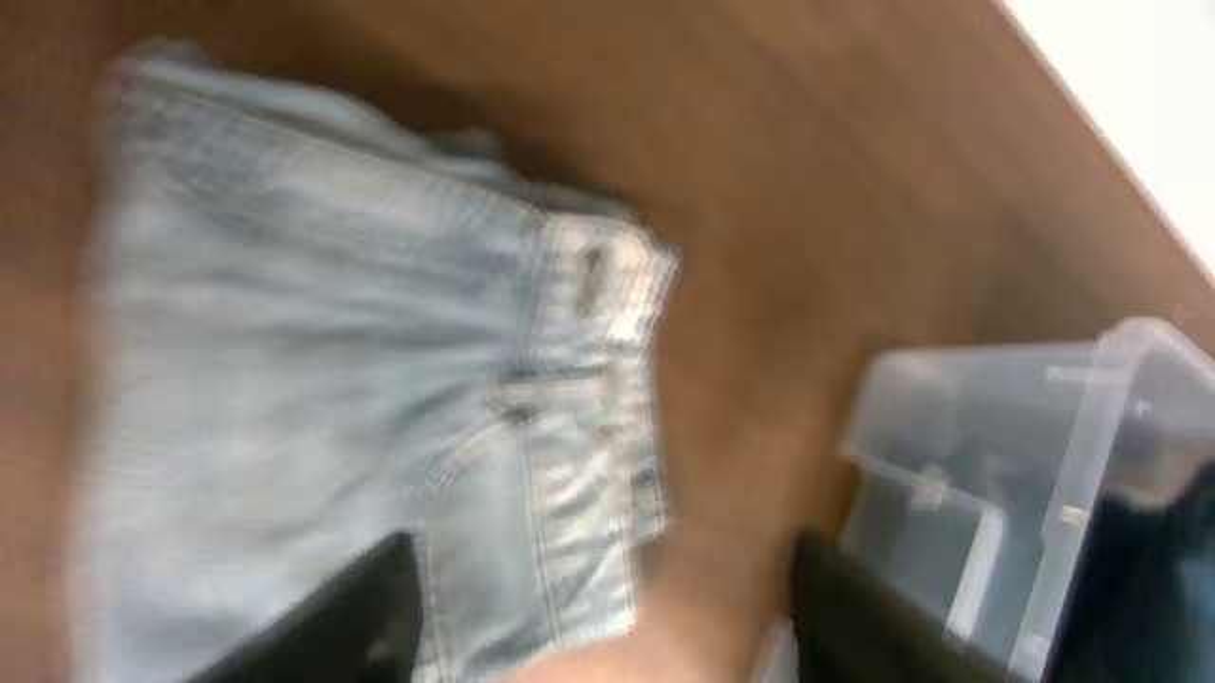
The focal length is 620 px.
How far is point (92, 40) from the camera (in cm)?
21.7
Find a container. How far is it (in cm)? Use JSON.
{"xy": [1001, 433], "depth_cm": 28.5}
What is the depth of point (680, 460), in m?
0.322
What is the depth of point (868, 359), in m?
0.373
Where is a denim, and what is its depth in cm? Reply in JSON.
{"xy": [382, 304], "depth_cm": 21.7}
